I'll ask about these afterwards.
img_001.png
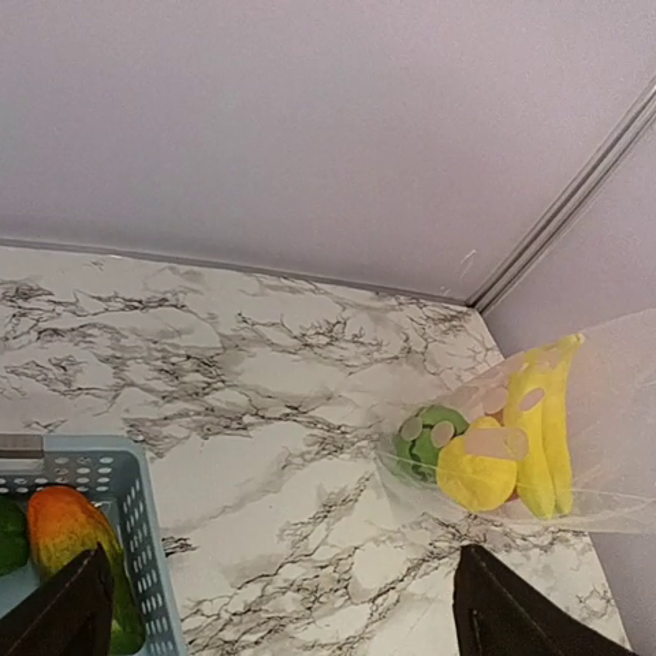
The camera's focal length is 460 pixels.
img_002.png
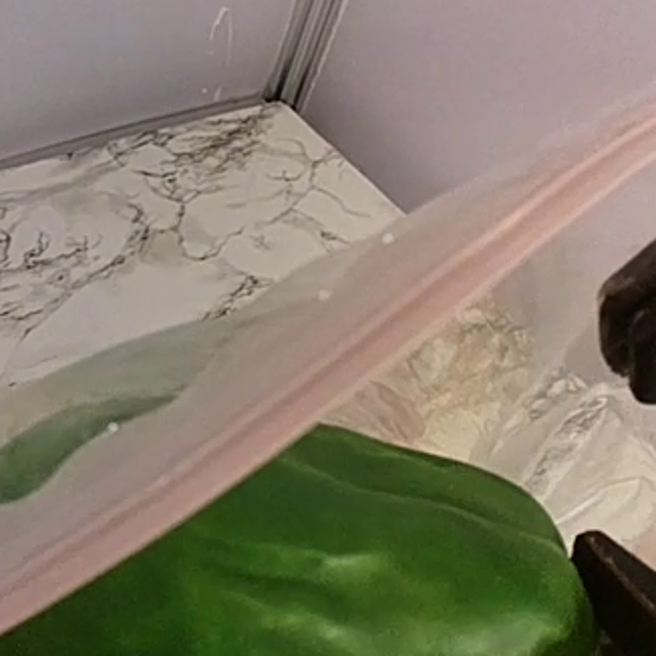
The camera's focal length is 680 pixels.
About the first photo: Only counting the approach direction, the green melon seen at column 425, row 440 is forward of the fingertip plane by 11.3 in.
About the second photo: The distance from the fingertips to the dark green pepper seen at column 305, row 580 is 1.1 in.
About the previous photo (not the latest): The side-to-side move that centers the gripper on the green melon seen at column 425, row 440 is 5.7 in right.
